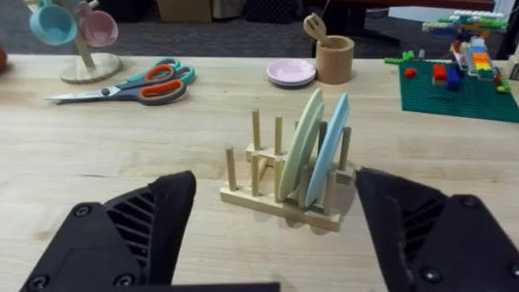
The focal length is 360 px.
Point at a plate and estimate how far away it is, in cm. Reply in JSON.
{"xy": [341, 112], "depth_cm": 30.2}
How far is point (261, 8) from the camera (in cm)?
307.1
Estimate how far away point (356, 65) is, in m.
0.616
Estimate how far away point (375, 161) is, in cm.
42.5
